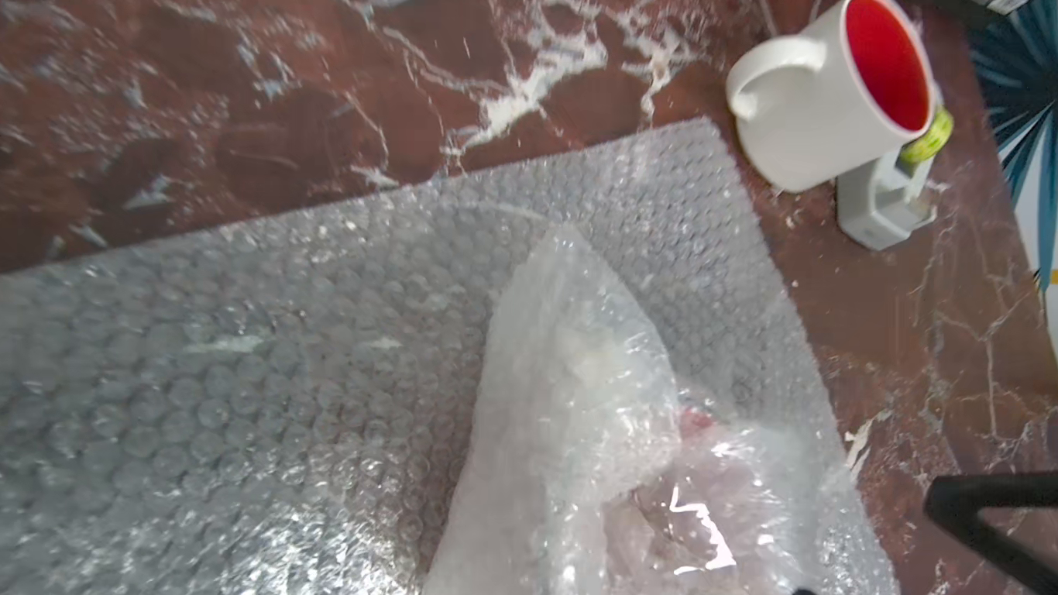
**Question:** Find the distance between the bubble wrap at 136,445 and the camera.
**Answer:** 0.170 metres, roughly.

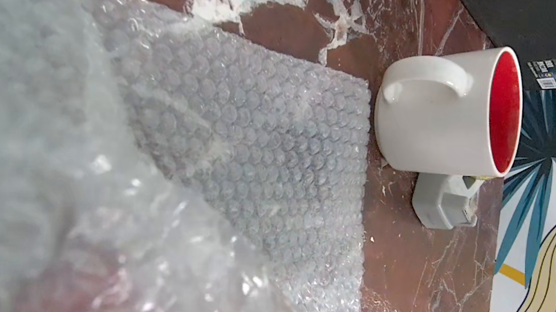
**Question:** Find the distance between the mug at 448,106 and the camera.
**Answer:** 0.258 metres, roughly.

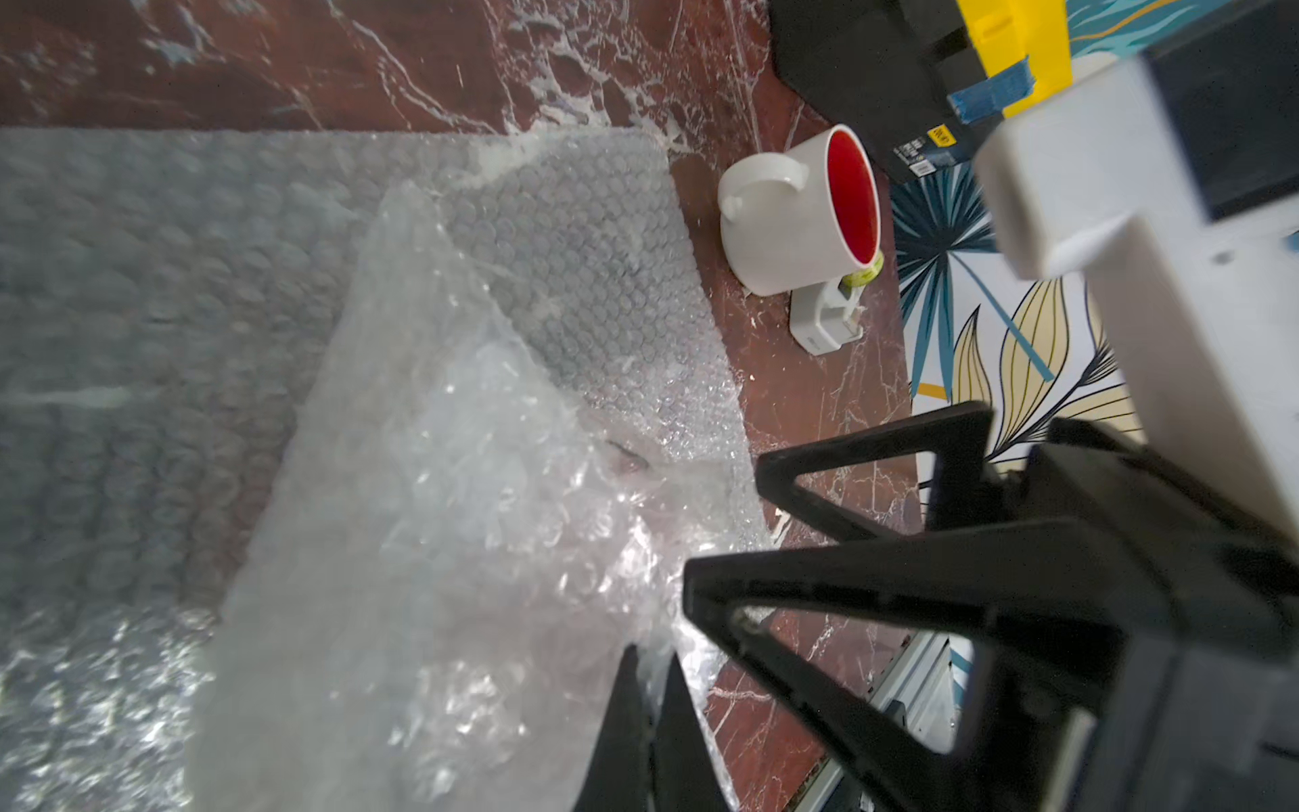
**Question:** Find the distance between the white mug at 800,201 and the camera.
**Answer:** 0.273 metres, roughly.

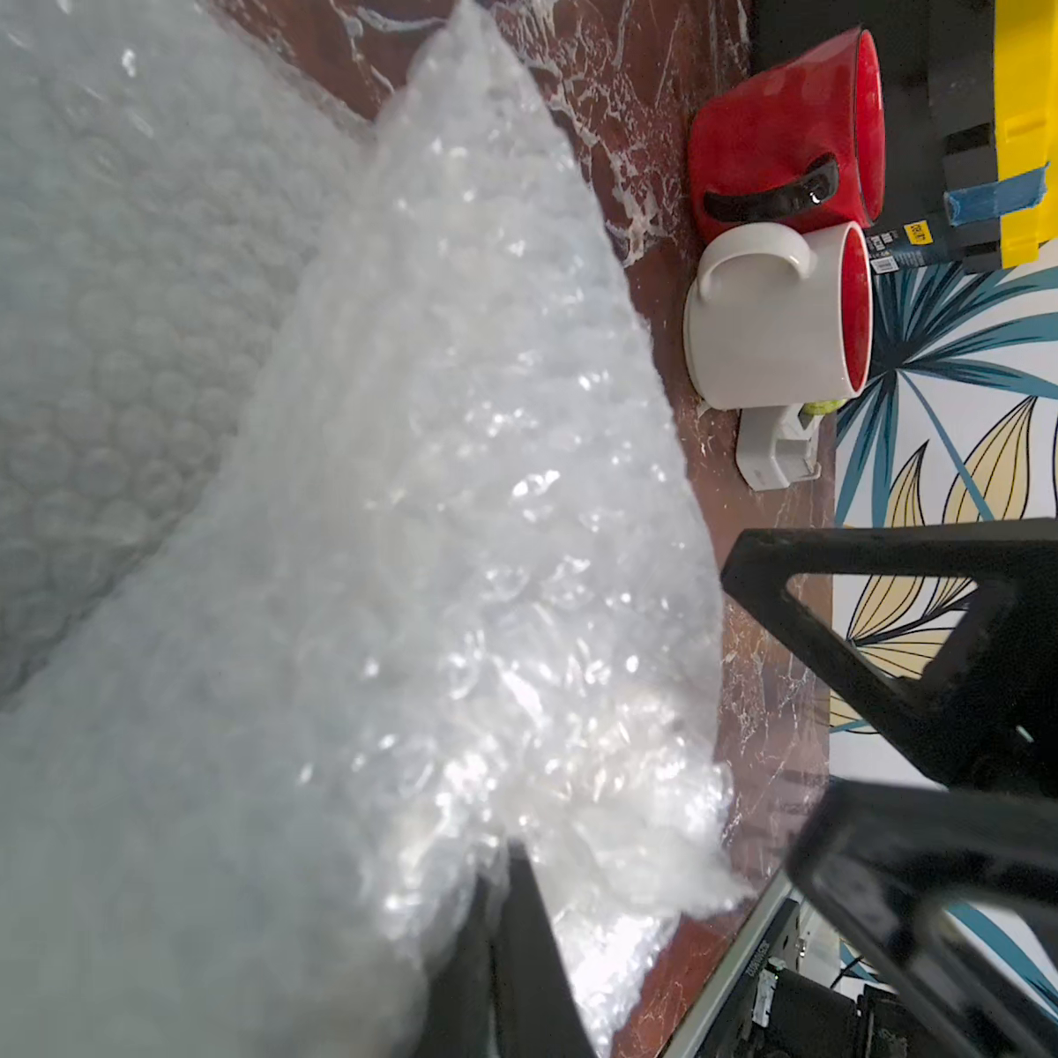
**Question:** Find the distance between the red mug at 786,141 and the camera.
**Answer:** 0.297 metres, roughly.

